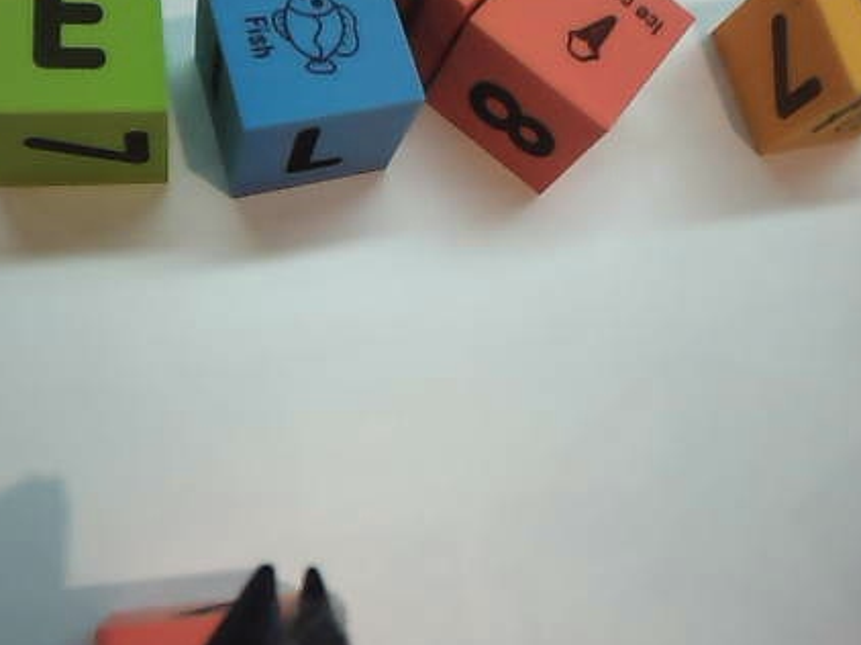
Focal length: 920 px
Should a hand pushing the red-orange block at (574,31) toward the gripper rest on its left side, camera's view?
no
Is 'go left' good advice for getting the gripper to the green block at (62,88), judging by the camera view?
yes
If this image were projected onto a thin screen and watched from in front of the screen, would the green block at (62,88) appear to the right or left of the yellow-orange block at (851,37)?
left
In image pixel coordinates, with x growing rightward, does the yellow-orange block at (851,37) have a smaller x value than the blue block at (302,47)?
no
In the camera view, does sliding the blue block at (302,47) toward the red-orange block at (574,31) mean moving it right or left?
right
